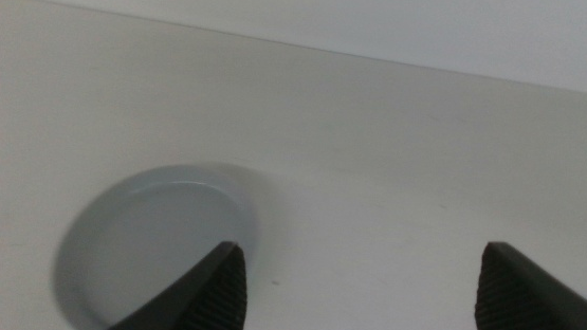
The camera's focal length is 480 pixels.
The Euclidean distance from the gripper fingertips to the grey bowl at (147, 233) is 42 centimetres.
